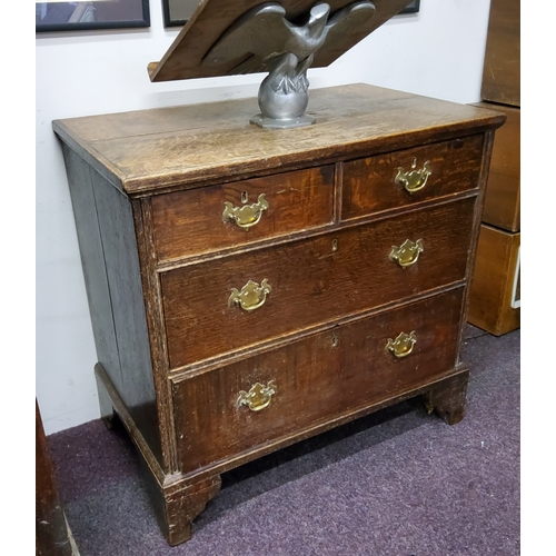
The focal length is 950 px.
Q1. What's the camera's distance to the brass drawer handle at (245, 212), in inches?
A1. Approximately 78.9 inches.

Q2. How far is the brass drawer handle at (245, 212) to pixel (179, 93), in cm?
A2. Just about 56.6 centimeters.

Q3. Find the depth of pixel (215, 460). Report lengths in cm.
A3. 222.4 centimeters or so.

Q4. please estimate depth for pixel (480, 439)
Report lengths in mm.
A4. Looks like 2575 millimeters.

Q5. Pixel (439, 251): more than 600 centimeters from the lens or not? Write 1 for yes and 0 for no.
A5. 0

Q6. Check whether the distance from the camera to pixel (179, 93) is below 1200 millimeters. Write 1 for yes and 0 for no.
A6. 0

